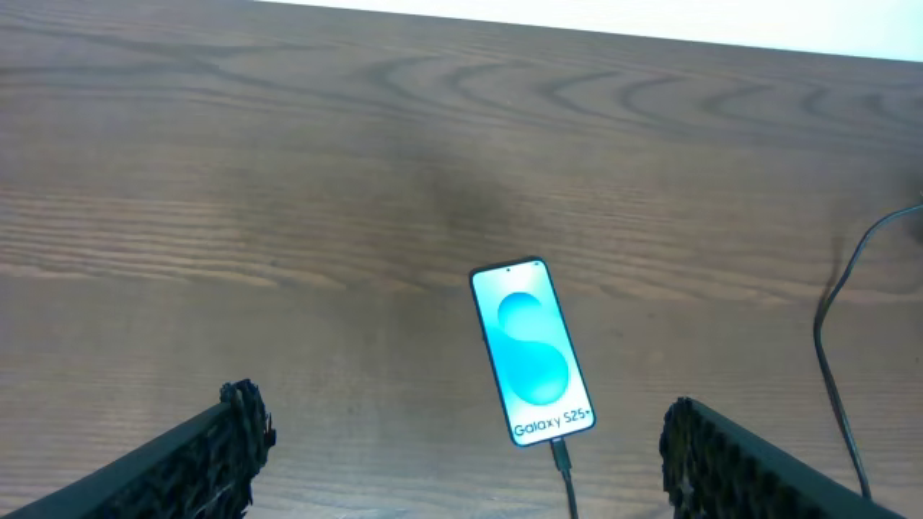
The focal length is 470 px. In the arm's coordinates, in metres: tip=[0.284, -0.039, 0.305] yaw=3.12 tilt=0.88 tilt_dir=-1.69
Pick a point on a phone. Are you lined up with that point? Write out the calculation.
Phone: pixel (527, 338)
Going straight down, the gripper lands at: (417, 455)
Offset right in the image ≈ 0.093 m
Offset up in the image ≈ 0.099 m
Image right, in the arm's axes = (cos(yaw), sin(yaw)) = (cos(3.12), sin(3.12)) = (-1.000, 0.022)
Image up, in the arm's axes = (-sin(yaw), cos(yaw)) = (-0.022, -1.000)
Move = offset right × image right + offset up × image up = 0.093 × (-1.000, 0.022) + 0.099 × (-0.022, -1.000) = (-0.095, -0.097) m
Goal = tip + move = (0.284, -0.039) + (-0.095, -0.097) = (0.189, -0.136) m
Distance to move = √((-0.095)² + (-0.097)²) = 0.136 m
Lined up (within 0.02 m)? 0.136 ≥ 0.02, so no
